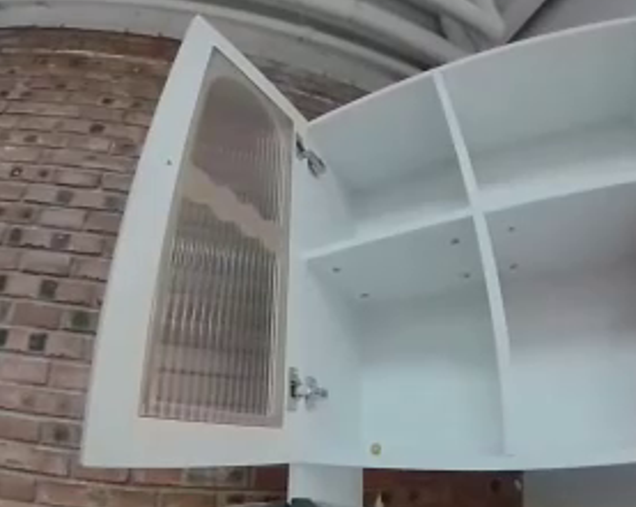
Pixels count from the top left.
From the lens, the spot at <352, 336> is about 26.4 in away.
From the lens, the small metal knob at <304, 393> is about 18.6 in away.
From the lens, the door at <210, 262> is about 15.7 in away.
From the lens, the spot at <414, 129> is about 27.9 in away.
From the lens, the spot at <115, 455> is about 9.0 in away.
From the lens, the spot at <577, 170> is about 25.2 in away.
